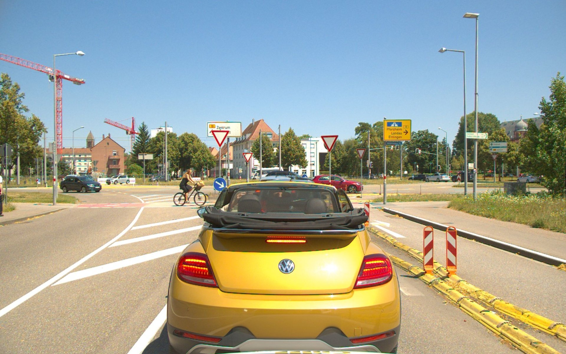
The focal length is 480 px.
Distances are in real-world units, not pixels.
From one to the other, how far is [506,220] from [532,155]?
39.1 feet

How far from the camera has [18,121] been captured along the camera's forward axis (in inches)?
1354

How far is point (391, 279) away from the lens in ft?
11.5

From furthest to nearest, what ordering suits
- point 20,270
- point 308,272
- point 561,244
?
point 561,244, point 20,270, point 308,272

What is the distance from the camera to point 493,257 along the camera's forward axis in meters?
9.24

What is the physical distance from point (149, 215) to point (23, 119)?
2350 centimetres

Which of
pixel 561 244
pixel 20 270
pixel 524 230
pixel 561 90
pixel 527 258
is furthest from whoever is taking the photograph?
pixel 561 90

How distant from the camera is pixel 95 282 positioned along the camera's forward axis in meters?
6.95

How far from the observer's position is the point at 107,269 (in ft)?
25.8

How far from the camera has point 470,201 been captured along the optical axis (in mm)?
19647

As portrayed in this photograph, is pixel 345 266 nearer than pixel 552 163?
Yes

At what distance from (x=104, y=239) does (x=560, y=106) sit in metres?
22.7

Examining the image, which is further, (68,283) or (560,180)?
(560,180)

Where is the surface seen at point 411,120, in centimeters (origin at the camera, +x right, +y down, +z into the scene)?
(670, -277, 2578)

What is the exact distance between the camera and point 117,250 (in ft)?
32.8

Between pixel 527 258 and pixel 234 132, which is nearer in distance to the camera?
pixel 527 258

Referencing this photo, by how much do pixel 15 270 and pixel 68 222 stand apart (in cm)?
981

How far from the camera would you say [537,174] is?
24125 millimetres

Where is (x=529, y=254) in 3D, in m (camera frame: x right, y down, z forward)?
(4.82, 1.53, 9.50)

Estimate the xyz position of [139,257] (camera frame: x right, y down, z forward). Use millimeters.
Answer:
(-2793, 1493, 9002)

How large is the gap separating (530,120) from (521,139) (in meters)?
1.39

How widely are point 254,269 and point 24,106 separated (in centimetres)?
3897

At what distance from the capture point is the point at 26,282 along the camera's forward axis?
23.1ft
